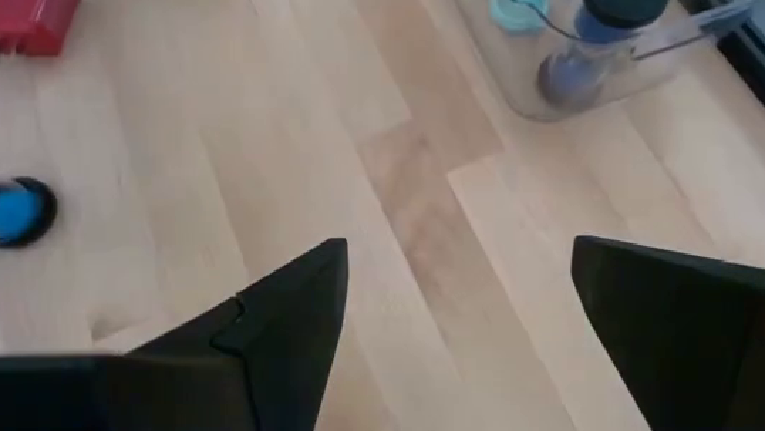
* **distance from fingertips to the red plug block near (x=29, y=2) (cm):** 38
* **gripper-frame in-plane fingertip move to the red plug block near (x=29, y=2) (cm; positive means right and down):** (-28, -6)
